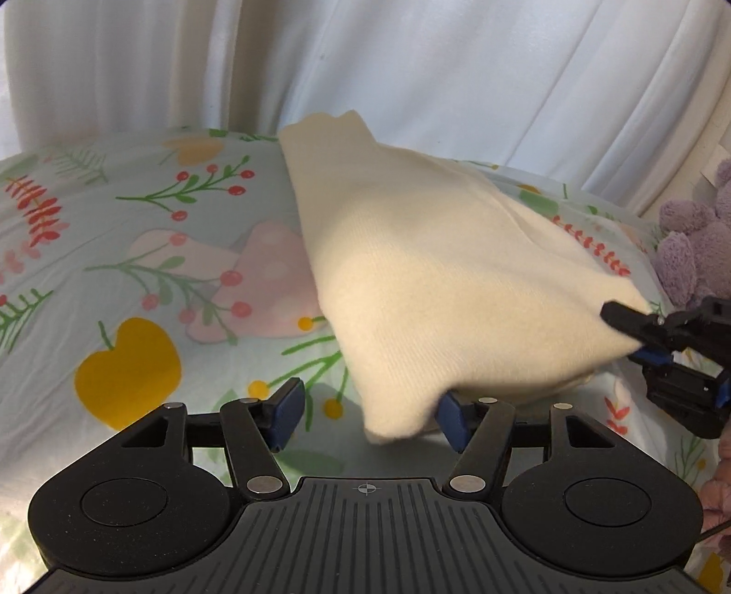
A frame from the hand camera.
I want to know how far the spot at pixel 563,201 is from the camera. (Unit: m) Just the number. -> 0.469
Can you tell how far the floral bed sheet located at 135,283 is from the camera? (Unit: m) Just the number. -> 0.180
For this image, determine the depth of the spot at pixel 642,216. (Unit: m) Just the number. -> 0.598
